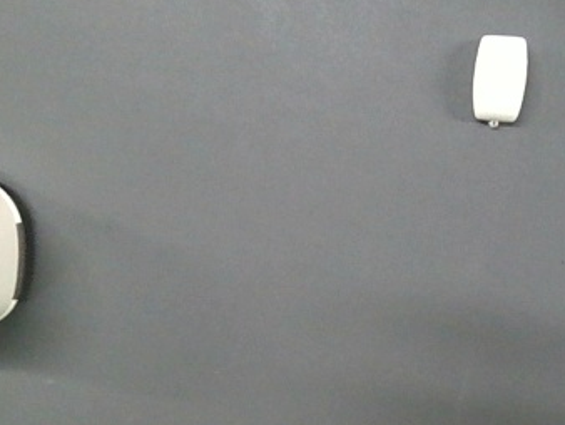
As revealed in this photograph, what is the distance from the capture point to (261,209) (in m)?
0.562

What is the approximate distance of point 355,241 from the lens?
1.803ft

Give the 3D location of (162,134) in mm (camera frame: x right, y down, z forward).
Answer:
(-98, -64, 572)

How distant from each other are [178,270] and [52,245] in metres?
0.116

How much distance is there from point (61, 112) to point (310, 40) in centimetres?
22.1

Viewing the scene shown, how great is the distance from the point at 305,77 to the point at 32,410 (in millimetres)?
404

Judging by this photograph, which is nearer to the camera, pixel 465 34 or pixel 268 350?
pixel 465 34

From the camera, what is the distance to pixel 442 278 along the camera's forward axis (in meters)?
0.538

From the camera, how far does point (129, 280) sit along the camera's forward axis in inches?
23.44

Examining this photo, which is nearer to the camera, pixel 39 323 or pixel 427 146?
pixel 427 146

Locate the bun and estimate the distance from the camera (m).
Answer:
[500,79], 0.478 m

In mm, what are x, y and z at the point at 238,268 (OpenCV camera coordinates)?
(-38, 50, 573)

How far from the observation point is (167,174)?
1.888 ft

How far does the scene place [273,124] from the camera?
0.551 metres

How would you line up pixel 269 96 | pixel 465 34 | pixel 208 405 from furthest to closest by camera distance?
pixel 208 405 > pixel 269 96 > pixel 465 34

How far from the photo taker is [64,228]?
0.601 m

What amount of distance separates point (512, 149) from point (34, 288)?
1.439 feet

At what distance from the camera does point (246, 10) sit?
1.786 ft
